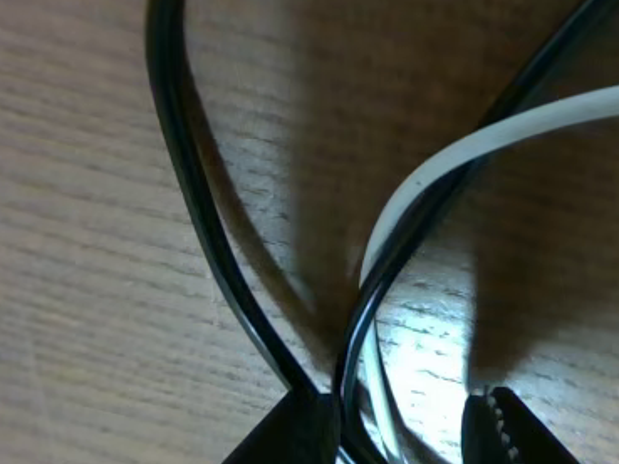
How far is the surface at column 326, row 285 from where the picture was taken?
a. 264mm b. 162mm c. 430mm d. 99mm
d
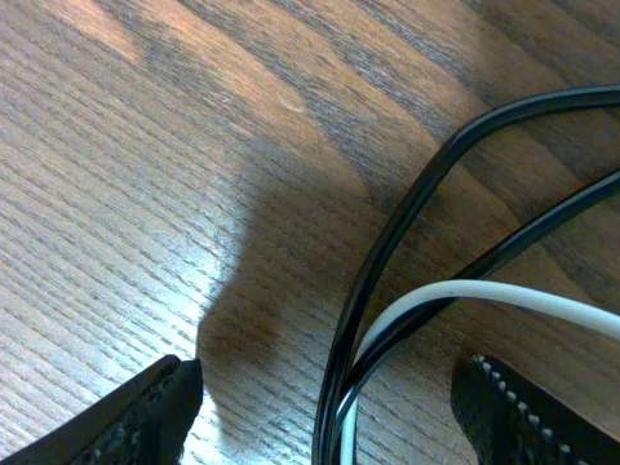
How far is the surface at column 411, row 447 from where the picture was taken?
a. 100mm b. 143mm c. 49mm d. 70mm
a
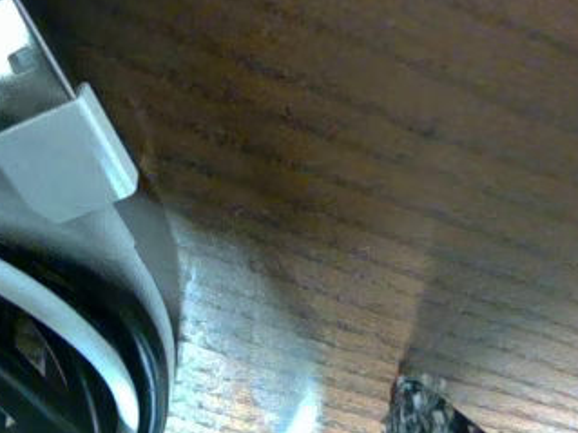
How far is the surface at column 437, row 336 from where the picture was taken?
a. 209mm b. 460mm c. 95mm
c
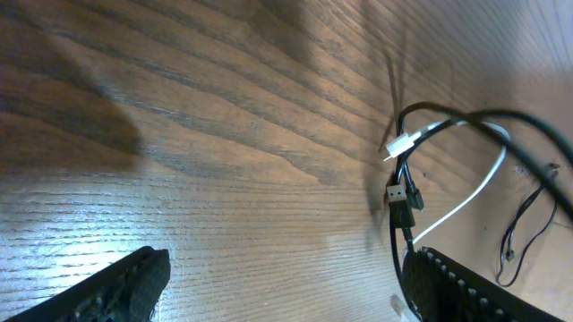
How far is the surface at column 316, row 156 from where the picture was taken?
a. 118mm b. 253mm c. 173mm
c
